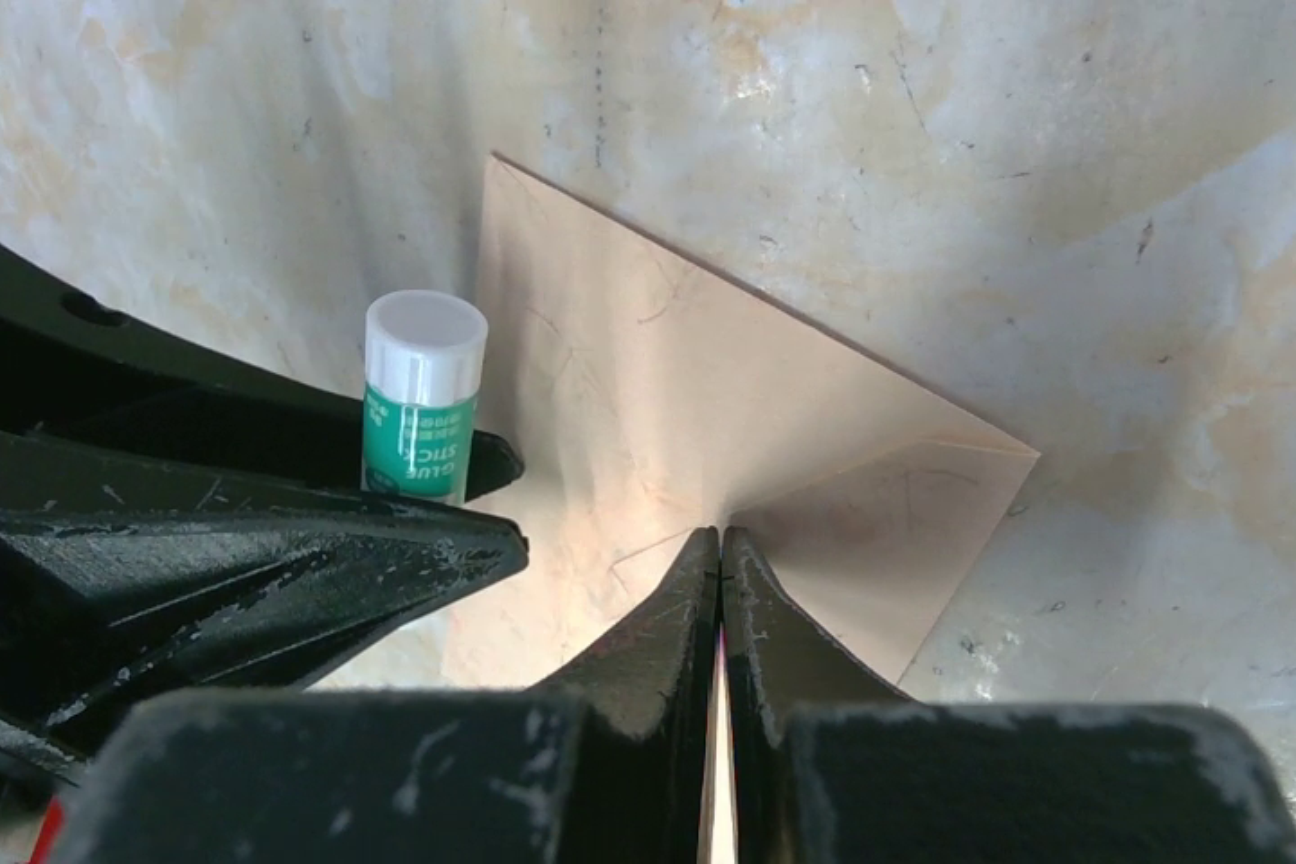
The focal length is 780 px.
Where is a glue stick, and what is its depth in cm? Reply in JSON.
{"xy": [423, 328], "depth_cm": 13.0}
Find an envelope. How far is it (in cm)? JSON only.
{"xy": [690, 413], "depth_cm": 14.5}
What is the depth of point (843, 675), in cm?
8.1
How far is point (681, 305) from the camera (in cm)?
13.6
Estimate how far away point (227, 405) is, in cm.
14.3
